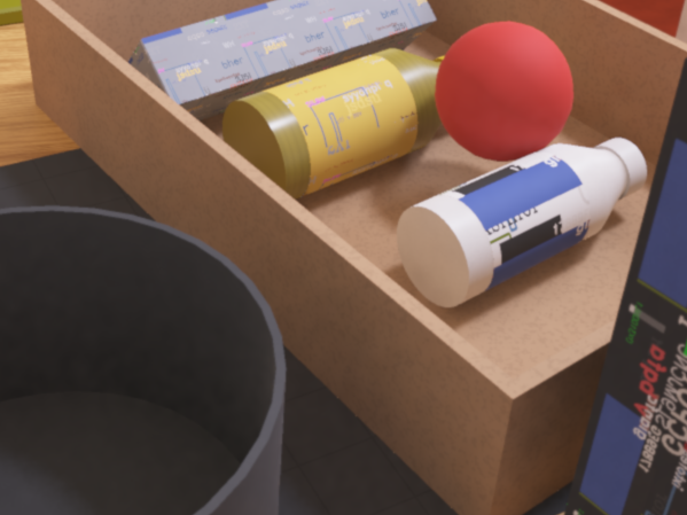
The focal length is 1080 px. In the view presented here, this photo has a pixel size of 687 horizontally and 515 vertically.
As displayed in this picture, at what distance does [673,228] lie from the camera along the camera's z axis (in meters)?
0.269

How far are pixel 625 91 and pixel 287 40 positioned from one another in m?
0.192

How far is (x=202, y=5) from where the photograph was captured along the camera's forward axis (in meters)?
0.664

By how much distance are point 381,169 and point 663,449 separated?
315 mm

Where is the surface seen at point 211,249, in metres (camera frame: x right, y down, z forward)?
(-0.047, -0.003, 0.383)

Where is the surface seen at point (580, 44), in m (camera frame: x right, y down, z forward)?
(0.136, -0.122, 0.619)

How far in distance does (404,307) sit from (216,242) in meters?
0.138

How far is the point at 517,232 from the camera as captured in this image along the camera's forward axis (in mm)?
489

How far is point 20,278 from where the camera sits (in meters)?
0.413

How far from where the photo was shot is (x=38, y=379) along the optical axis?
1.459 feet

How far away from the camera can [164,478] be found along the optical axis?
1.371 ft

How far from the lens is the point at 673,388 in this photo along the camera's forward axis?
0.290 m

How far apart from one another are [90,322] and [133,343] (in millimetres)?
19

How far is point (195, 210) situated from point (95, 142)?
10.3 cm

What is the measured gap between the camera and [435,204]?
0.485 metres

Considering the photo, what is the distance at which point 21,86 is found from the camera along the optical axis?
2.135 ft

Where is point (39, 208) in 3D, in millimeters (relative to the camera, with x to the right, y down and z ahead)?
(-111, -18, 398)
